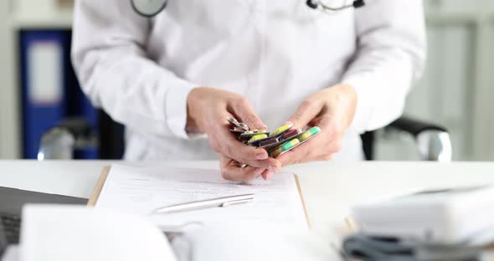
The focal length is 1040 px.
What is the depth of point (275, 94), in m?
1.438
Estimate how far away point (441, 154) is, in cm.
142.5
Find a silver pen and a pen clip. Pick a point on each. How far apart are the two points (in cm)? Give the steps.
Silver pen: at (205, 204), depth: about 107.2 cm
Pen clip: at (236, 202), depth: about 109.4 cm
Gap across the image: about 3.2 cm
Depth gap = 109.4 - 107.2 = 2.2 cm
Distance = sqrt(gap across the image^2 + depth gap^2) = sqrt(3.2^2 + 2.2^2) = 3.9 cm
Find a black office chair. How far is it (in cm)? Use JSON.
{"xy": [115, 140], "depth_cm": 164.8}
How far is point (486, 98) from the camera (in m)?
2.690
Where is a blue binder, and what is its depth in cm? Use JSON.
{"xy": [50, 89], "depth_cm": 250.5}
